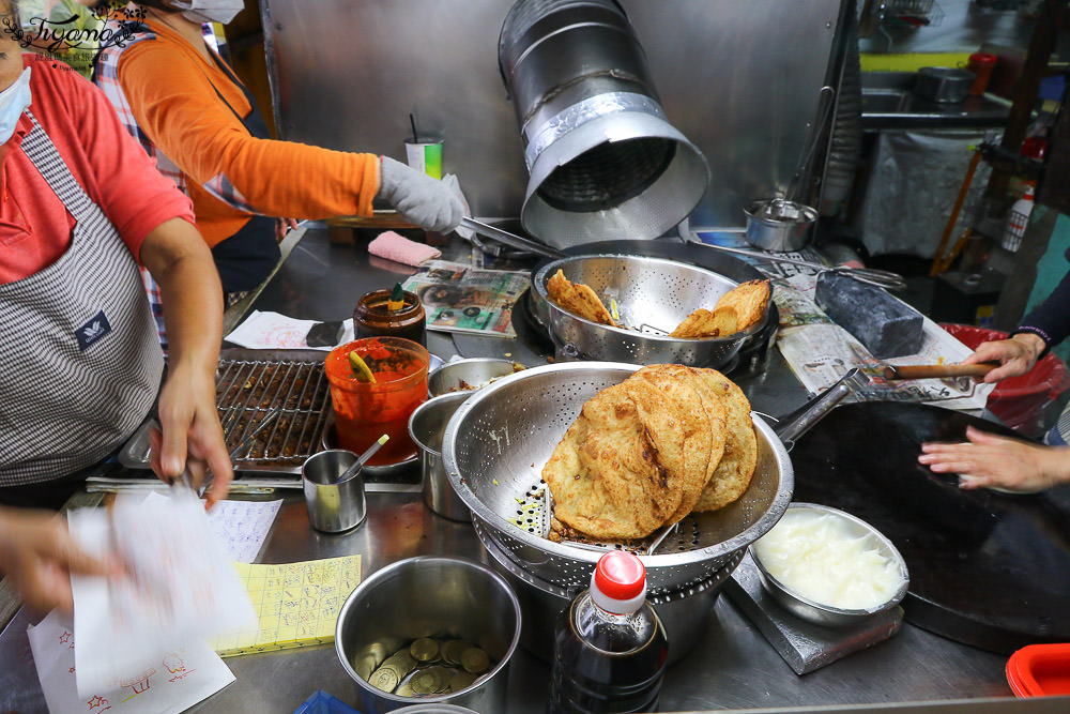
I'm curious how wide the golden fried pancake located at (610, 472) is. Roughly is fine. Approximately 14 cm
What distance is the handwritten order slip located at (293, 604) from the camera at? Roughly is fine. Approximately 67 cm
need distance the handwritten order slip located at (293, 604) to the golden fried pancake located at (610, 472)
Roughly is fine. Approximately 32 cm
